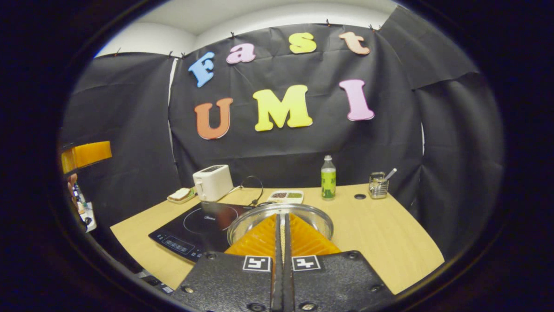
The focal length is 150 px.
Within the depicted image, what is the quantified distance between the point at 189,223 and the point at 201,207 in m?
0.124

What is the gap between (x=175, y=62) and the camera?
2.655 ft

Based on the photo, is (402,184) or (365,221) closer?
(365,221)

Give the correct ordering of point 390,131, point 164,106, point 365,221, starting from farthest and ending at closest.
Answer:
point 164,106 → point 390,131 → point 365,221

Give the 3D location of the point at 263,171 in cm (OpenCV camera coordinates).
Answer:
(-8.5, 11.4, 93.8)

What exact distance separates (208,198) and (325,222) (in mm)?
541

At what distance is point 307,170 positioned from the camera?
87.7cm

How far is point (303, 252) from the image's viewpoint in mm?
82

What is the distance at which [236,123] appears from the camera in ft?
3.014

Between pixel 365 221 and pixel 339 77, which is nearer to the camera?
pixel 365 221

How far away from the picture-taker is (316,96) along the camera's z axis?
82.4 cm

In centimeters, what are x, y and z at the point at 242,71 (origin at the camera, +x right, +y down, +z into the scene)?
(-24.1, -67.3, 87.5)

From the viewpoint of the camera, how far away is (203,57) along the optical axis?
0.844 m

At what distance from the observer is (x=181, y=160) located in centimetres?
94.4

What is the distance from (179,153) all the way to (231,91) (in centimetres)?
62.1

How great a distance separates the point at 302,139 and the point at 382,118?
21.21 inches

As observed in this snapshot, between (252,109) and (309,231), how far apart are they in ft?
3.007

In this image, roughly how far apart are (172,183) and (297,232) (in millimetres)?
1127

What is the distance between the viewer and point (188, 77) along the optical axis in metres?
0.844

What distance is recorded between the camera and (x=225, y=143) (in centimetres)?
94.3

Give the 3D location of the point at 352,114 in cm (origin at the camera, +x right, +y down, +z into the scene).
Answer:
(43.8, -28.0, 76.9)

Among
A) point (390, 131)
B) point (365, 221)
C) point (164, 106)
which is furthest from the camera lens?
point (164, 106)

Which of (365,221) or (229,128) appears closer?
(365,221)
